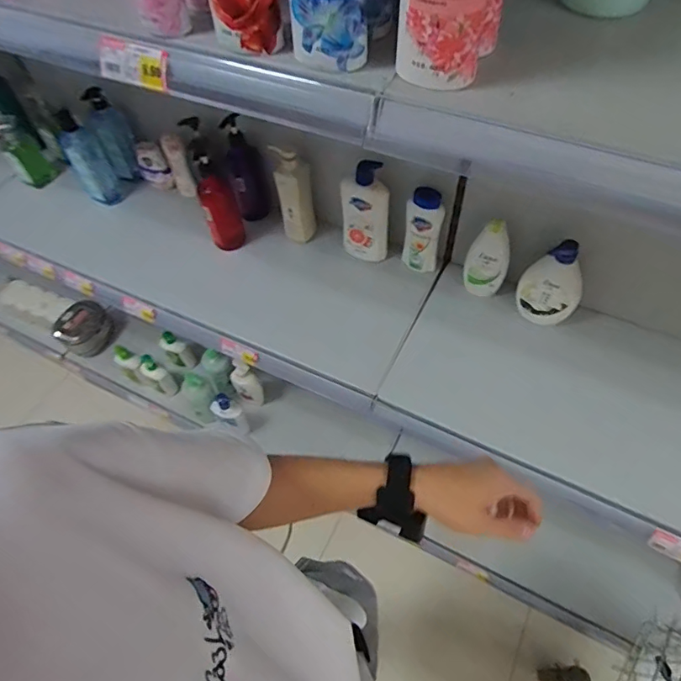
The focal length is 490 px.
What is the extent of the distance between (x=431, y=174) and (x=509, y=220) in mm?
172

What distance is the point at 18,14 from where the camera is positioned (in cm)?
63.0

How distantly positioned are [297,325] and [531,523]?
35.31 inches

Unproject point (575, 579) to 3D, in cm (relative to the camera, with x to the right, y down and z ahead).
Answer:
(62.5, 63.6, 130.8)

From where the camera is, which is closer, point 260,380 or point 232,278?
point 232,278

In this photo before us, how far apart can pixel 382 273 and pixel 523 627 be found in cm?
106.4

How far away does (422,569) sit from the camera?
5.054ft

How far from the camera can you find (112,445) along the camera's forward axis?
0.909 feet

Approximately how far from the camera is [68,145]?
4.042 ft

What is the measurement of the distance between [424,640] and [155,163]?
154.1cm

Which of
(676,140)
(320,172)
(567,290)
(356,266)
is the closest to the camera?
(676,140)

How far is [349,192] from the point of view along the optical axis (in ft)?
3.35

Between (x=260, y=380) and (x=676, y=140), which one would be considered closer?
(x=676, y=140)

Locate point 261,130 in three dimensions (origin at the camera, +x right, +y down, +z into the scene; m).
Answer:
(-0.168, -0.449, 1.052)

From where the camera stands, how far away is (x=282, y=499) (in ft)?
1.55

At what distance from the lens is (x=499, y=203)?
875 millimetres

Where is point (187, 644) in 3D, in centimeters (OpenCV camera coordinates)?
(-7.3, 14.6, 23.6)

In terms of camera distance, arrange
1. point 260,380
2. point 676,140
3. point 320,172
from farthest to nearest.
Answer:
point 260,380, point 320,172, point 676,140

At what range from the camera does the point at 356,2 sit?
0.41 meters

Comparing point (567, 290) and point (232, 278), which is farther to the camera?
point (232, 278)

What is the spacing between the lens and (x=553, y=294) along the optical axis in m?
0.93

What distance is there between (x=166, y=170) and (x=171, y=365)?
70.3 centimetres

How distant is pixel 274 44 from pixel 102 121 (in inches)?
35.45
